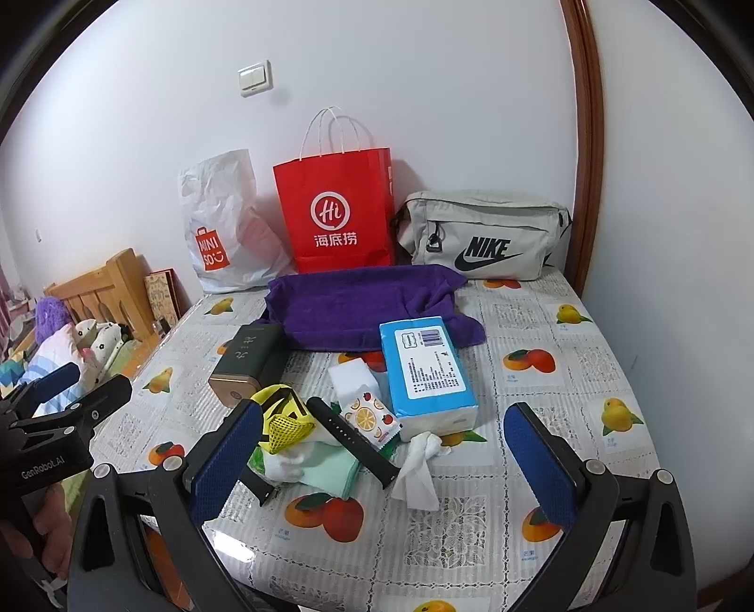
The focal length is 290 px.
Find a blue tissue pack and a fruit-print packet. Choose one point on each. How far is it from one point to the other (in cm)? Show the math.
Blue tissue pack: pixel (433, 398), depth ≈ 29.5 cm
Fruit-print packet: pixel (365, 413), depth ≈ 30.2 cm
Difference across the image ≈ 7.4 cm
Depth difference = 30.2 − 29.5 = 0.7 cm
Total distance = √(difference across the image² + depth difference²) = √(7.4² + 0.7²) = 7.4 cm
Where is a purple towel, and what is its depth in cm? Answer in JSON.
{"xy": [325, 311], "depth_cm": 53.9}
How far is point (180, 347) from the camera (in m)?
0.487
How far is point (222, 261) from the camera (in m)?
0.567
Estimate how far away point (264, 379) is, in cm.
35.6
